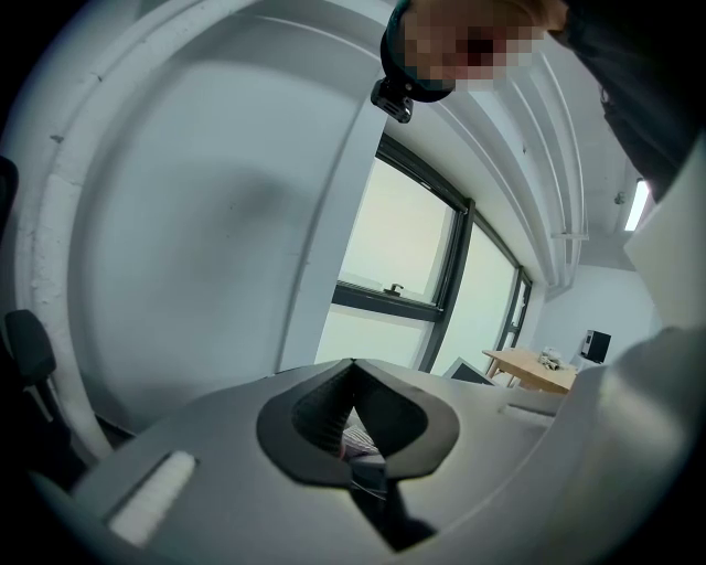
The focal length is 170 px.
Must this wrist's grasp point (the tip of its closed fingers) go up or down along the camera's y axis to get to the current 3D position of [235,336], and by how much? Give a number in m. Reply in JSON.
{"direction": "down", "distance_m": 0.094}

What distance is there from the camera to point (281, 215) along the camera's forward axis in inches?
15.01

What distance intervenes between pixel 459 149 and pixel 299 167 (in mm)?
843

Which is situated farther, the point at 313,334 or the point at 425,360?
the point at 425,360

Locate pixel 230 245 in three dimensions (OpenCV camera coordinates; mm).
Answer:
(-293, -84, 344)

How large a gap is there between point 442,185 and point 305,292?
107.9cm

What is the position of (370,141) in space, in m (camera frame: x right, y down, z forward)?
(0.055, -0.418, 0.413)

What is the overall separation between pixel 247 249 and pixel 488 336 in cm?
237.8

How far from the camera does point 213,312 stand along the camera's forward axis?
34.7 cm

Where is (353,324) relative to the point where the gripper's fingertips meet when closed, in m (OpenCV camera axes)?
(0.002, 0.187, 0.769)

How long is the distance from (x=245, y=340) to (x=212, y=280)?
0.177m

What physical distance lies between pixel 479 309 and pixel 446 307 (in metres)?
0.726

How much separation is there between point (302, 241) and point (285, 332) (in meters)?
0.246

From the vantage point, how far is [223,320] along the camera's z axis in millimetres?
359

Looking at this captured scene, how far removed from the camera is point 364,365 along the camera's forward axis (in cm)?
9.6

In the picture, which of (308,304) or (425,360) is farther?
(425,360)

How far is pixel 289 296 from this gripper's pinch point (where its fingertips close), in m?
0.349

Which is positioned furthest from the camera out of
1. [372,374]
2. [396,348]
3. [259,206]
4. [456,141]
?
[396,348]

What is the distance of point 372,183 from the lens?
80.5 centimetres

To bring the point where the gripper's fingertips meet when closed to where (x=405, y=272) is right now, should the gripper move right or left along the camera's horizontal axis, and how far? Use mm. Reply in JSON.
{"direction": "right", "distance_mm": 318}

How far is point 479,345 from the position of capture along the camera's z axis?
1550 millimetres

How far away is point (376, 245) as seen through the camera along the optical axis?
87.8 centimetres

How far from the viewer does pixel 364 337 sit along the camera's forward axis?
3.012 feet

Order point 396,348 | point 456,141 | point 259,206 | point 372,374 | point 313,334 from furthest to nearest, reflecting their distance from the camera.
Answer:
point 396,348 → point 456,141 → point 313,334 → point 259,206 → point 372,374

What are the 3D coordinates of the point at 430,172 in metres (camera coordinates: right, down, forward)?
(0.492, -0.673, 0.872)

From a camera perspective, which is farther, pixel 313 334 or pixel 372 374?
pixel 313 334

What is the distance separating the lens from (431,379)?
3.00 inches
